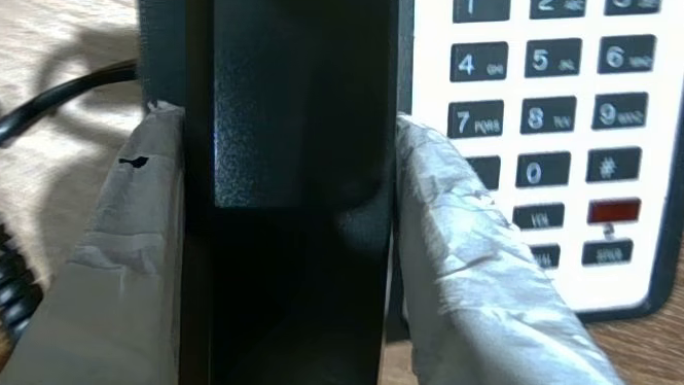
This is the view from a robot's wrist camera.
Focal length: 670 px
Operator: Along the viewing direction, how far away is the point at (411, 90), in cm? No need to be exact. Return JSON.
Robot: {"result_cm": 18}
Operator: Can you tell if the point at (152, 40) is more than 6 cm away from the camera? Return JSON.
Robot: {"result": true}
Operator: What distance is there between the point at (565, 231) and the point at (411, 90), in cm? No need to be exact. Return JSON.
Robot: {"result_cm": 6}
